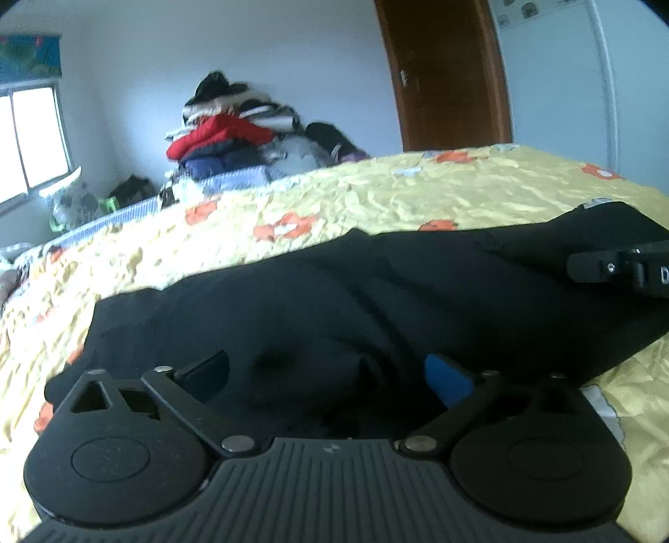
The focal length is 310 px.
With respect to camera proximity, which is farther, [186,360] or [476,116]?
[476,116]

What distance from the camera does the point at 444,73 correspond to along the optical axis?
194.4 cm

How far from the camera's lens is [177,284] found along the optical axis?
26.7cm

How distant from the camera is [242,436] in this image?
0.063 metres

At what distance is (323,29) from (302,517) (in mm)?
2708

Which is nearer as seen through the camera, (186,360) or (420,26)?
(186,360)

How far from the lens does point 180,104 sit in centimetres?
208.4

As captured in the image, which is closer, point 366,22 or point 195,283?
point 195,283

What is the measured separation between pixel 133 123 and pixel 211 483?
121.35 inches

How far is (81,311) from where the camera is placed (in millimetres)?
324

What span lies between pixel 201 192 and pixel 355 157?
1.503m

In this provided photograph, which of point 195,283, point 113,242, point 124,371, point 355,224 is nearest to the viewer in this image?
point 124,371

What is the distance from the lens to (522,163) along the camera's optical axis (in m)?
0.490

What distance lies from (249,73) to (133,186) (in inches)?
54.24

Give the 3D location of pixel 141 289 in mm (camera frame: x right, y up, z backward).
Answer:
(-197, -10, -276)

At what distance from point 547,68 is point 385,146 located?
1651mm

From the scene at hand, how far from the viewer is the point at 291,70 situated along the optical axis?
202.4 cm

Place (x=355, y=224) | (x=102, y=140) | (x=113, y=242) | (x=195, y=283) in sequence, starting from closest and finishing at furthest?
(x=195, y=283) → (x=355, y=224) → (x=113, y=242) → (x=102, y=140)

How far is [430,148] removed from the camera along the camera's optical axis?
225.4 cm

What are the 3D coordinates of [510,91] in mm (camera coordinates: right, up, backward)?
(856, 913, -1116)

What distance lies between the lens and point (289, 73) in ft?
6.672

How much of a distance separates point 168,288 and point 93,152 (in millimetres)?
2855

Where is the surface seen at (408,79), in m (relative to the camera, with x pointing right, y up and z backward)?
(0.585, 1.549, -1.997)
